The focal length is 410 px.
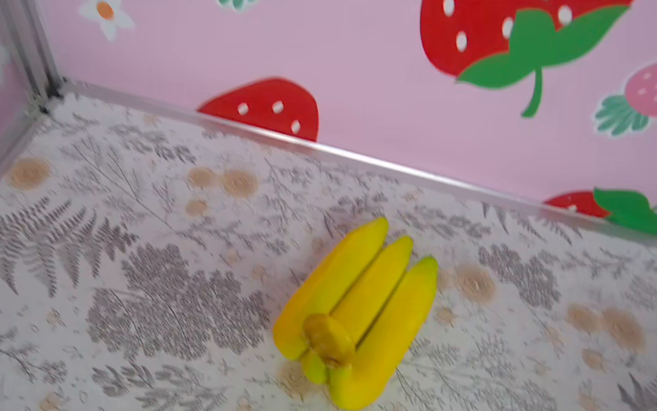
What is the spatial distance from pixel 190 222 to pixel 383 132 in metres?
0.226

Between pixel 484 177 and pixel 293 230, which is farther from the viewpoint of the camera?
pixel 484 177

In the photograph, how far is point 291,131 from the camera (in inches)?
18.32

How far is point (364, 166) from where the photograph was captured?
493mm

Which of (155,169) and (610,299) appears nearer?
(155,169)

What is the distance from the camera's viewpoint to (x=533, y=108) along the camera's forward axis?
440mm

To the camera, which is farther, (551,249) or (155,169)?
(551,249)

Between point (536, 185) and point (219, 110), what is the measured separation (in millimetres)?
368

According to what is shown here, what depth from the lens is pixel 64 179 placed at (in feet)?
1.288

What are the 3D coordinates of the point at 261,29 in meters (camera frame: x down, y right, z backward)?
(-0.155, -0.067, -0.390)

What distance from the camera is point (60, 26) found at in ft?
1.269

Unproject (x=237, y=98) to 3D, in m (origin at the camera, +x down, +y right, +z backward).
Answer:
(-0.108, -0.102, -0.441)

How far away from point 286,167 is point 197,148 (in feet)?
0.344

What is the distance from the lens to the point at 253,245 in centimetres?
39.7

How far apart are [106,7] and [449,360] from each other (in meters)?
0.441

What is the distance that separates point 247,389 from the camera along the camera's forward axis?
0.315 meters

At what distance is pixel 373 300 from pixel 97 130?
354mm

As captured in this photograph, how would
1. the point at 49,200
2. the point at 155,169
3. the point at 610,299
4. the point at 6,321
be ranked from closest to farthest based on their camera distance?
the point at 6,321
the point at 49,200
the point at 155,169
the point at 610,299

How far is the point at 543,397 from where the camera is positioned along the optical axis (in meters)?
0.374

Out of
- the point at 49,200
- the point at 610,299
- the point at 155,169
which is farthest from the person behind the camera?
the point at 610,299

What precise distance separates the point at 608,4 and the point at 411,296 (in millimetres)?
270

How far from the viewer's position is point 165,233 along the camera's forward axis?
381mm

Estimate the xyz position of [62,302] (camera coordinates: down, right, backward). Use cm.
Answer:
(7.7, -22.9, -31.8)
